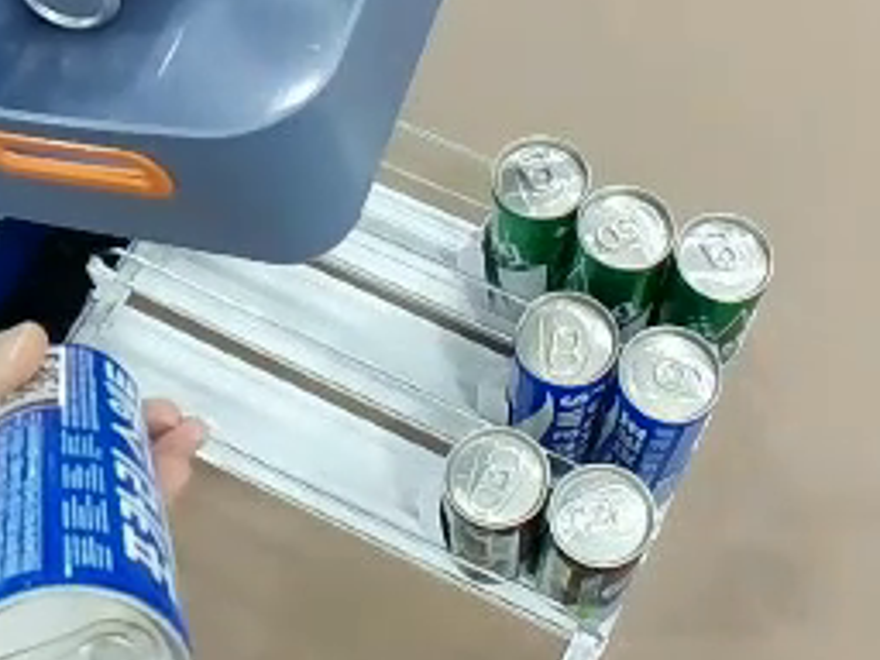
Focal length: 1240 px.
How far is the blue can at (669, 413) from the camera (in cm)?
60.7
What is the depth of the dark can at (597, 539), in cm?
60.1
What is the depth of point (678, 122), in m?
0.809
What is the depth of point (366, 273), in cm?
77.3
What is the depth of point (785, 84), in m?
0.818
